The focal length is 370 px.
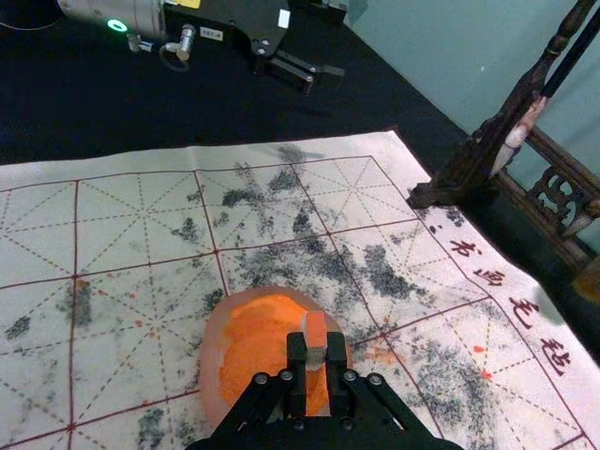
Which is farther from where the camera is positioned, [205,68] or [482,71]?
[205,68]

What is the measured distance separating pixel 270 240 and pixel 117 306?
0.12 metres

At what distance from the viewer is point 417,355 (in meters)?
0.25

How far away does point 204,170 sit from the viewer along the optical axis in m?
0.35

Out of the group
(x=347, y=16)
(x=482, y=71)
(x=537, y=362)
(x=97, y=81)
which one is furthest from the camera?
(x=347, y=16)

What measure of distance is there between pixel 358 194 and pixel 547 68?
0.592 feet

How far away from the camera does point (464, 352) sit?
0.26m

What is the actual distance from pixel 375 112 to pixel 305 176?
17.9 centimetres

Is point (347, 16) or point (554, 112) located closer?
point (554, 112)

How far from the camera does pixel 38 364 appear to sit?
0.702 ft

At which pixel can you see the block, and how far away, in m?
(317, 330), 0.150 m

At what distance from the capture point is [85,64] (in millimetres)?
449

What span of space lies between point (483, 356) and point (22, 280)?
320mm

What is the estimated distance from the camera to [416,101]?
1.736 ft

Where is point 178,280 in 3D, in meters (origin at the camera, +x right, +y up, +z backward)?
(-0.086, -0.040, -0.267)

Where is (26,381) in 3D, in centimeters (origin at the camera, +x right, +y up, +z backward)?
(-15.3, -8.8, -20.7)

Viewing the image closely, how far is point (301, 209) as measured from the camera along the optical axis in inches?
13.37

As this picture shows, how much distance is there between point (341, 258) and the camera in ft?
1.01
